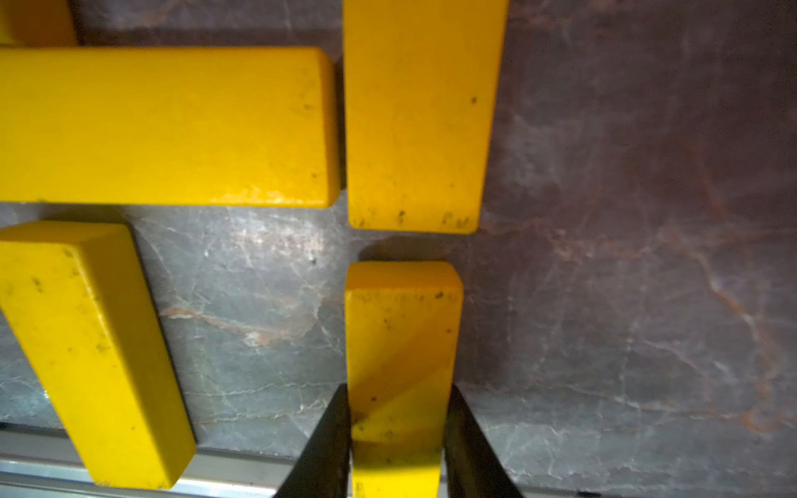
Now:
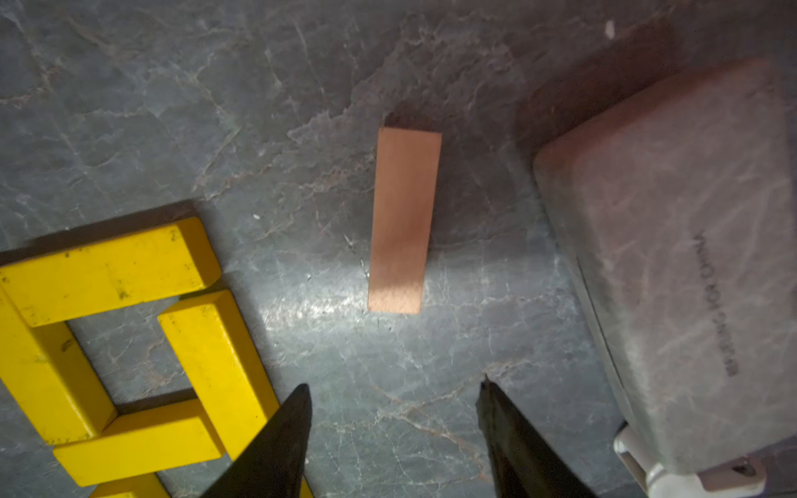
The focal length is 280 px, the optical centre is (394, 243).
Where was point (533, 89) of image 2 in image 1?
out of view
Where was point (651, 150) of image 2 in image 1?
out of view
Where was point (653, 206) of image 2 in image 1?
out of view
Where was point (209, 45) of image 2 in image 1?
out of view
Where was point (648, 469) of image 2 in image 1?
out of view
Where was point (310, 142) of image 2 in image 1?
out of view
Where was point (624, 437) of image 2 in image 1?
out of view
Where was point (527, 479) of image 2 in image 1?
on the gripper
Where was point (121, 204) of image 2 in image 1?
out of view
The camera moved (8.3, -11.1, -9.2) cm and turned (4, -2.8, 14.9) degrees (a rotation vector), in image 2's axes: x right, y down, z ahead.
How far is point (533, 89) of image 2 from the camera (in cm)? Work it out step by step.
Same point in image 1: out of view, so can't triangulate
Depth by eye ≈ 11.9 cm
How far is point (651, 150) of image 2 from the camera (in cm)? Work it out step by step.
Same point in image 1: out of view, so can't triangulate
Depth by eye ≈ 9.1 cm
